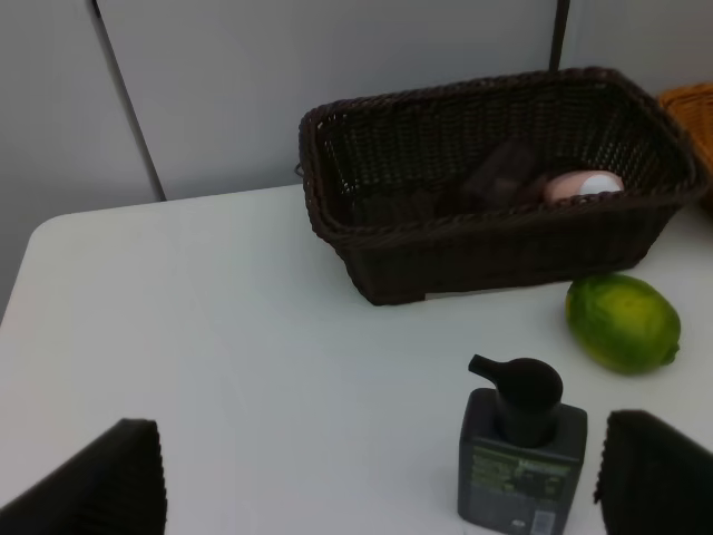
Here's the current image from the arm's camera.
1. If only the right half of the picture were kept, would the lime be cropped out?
No
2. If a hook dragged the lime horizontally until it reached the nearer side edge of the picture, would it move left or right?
Right
